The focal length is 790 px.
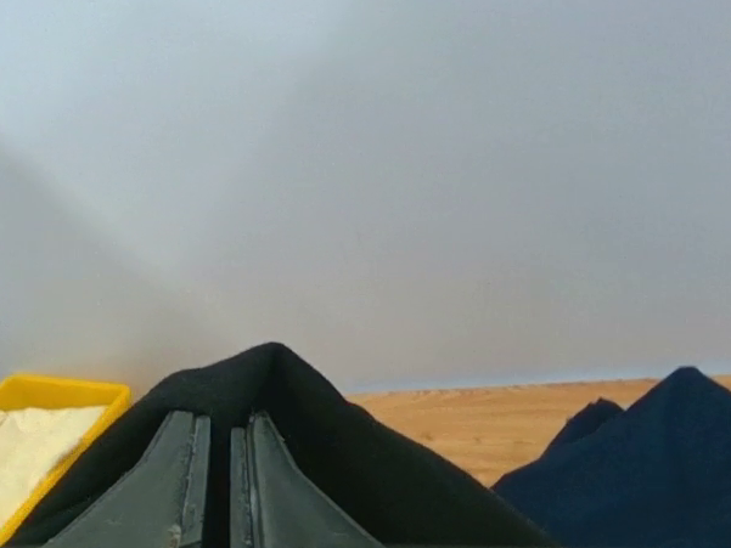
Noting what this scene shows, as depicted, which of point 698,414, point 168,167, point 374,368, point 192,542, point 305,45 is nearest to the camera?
point 192,542

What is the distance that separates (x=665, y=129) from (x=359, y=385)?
0.462m

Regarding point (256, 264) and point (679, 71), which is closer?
point (679, 71)

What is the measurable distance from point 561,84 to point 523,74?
0.037 m

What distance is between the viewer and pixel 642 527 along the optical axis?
0.667 m

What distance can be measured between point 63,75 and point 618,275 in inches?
25.84

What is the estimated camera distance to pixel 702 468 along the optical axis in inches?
27.69

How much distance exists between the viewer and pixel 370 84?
834mm

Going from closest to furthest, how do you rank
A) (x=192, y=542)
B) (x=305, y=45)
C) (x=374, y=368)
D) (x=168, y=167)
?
(x=192, y=542) → (x=305, y=45) → (x=168, y=167) → (x=374, y=368)

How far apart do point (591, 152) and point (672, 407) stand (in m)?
0.261

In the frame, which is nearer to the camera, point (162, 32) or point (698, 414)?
point (698, 414)

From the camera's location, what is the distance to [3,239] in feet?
3.277

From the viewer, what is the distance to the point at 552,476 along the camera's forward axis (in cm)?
73.6

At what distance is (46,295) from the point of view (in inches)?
40.84

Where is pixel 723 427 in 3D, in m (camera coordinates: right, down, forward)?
(0.305, 0.135, 0.735)

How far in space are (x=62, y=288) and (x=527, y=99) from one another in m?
0.633

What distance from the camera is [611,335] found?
0.948 metres

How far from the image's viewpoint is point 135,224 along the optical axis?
95.9 cm

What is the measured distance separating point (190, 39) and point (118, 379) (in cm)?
51.4

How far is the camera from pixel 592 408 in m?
0.808

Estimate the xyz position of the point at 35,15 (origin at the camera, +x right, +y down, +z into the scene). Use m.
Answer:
(-0.365, -0.289, 0.837)

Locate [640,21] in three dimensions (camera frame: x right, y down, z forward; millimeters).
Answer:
(242, -227, 775)

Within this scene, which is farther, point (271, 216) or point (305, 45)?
point (271, 216)
